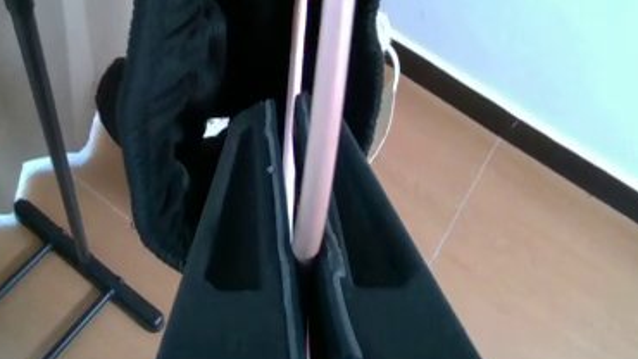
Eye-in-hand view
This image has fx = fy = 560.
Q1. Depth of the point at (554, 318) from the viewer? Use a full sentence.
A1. From where the picture was taken, the point at (554, 318) is about 1293 mm away.

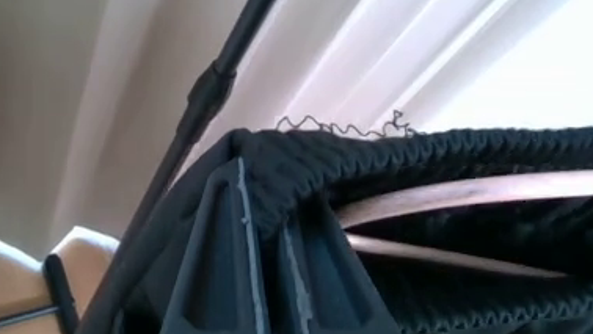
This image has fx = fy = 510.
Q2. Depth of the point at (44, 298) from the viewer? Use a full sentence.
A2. From where the picture was taken, the point at (44, 298) is about 1049 mm away.

